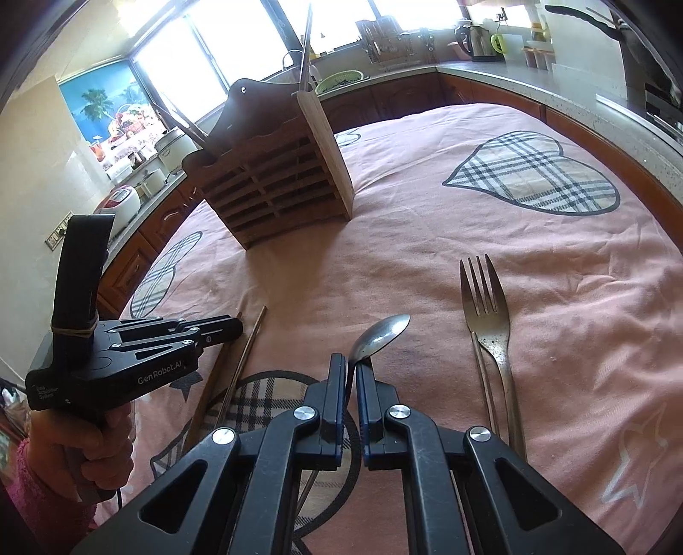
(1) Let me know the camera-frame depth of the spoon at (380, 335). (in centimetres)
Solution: 12.2 cm.
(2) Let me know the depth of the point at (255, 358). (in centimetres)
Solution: 18.8 cm.
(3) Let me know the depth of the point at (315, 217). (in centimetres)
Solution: 26.7 cm.
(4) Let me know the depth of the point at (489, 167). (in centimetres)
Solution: 23.5 cm.
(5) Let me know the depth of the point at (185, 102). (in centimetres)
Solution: 157.6 cm.
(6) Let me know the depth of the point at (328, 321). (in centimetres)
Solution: 18.5 cm.
